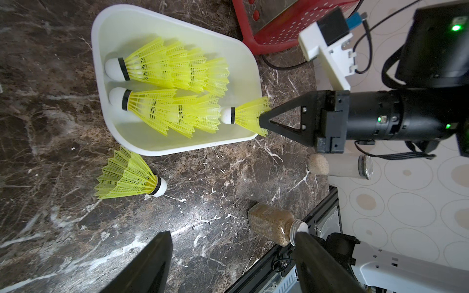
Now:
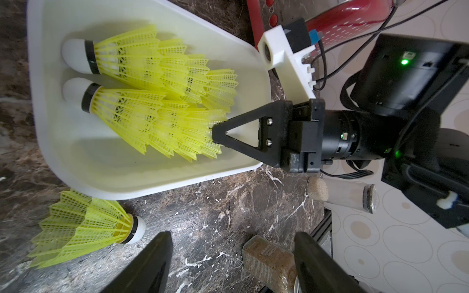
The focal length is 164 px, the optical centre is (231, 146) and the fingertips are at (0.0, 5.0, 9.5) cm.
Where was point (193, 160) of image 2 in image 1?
[199, 135]
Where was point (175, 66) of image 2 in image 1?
[180, 64]
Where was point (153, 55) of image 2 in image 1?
[163, 58]
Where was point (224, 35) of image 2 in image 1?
[214, 34]
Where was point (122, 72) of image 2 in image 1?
[145, 75]
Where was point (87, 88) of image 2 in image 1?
[123, 94]
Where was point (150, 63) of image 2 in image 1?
[163, 65]
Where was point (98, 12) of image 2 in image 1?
[125, 36]
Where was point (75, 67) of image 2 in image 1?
[114, 78]
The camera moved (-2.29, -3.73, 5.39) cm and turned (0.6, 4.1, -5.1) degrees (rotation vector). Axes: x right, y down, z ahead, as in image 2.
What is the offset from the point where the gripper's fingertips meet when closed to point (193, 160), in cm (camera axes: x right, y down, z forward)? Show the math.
Match in image 1: (199, 135)
Lens distortion: small
Without the rotation = (199, 135) rotated by (-0.6, -4.1, 5.1) degrees = (188, 133)
Disparity in y = 133 - 160 = -27 px
Pixels from centre = 133 - 146 = -13 px
Depth = (focal length · move down - pixels from centre · move ahead) / disparity = (164 · (-3.73) - (-13) · 5.39) / (-27) = (-611.72 - (-70.07)) / (-27) = -541.65 / (-27) = 20.1 cm
Right of the camera = (x - centre x) · depth / focal length = (193 - 231) · 20.1 / 164 = -4.7 cm
Down from the camera = (y - centre y) · depth / focal length = (160 - 146) · 20.1 / 164 = 1.7 cm
Offset = (right, down, depth) - fingertips = (-4.7, 1.7, 20.1) - (0.0, 5.0, 9.5) = (-4.7, -3.3, 10.6) cm
Between the fingers? no
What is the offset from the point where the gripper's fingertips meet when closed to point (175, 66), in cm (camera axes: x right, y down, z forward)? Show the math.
Match in image 1: (180, 64)
Lens distortion: small
Without the rotation = (180, 64) rotated by (-0.6, -4.1, 5.1) degrees = (175, 59)
Disparity in y = 59 - 66 = -7 px, too small to triangulate
Estimated depth ≈ 16.9 cm
Right of the camera ≈ -5.9 cm
Down from the camera ≈ -7.7 cm
Offset = (right, down, depth) - fingertips = (-5.9, -7.7, 16.9) - (0.0, 5.0, 9.5) = (-5.9, -12.7, 7.4) cm
Between the fingers? no
